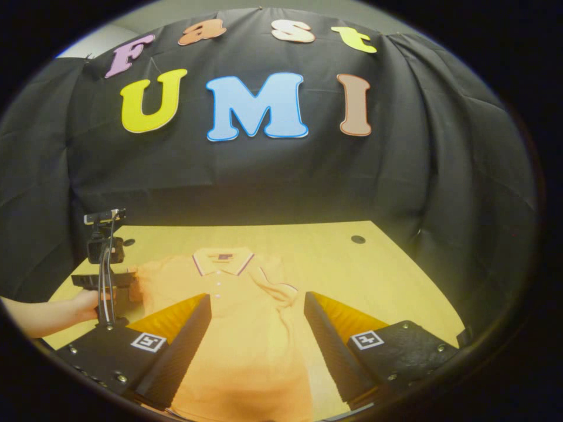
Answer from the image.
Of pixel (370, 176) and pixel (136, 284), the one nearer the lens is pixel (136, 284).
Of pixel (116, 266) and pixel (400, 126), the more remote from the camera is pixel (400, 126).
The direct distance between pixel (291, 127) and pixel (400, 126) works out to 0.477 metres.
